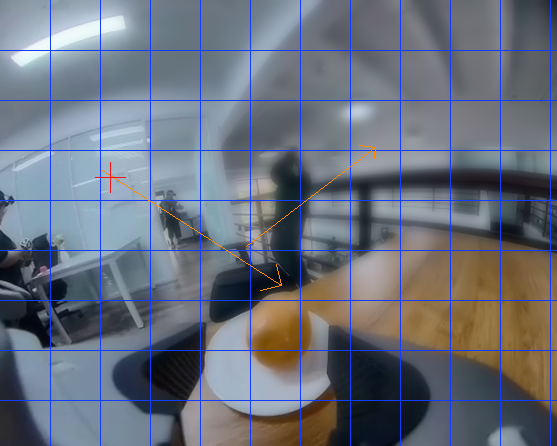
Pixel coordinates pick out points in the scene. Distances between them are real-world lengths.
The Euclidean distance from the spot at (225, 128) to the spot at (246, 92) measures 0.93 m.
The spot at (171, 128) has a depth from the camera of 2.27 m.
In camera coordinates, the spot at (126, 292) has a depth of 1.00 m.
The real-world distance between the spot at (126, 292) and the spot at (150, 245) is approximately 1.04 m.
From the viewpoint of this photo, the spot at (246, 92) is 1.60 m away.
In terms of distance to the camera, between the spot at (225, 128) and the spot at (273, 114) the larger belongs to the spot at (273, 114).
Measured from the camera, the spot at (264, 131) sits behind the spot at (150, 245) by 3.25 m.
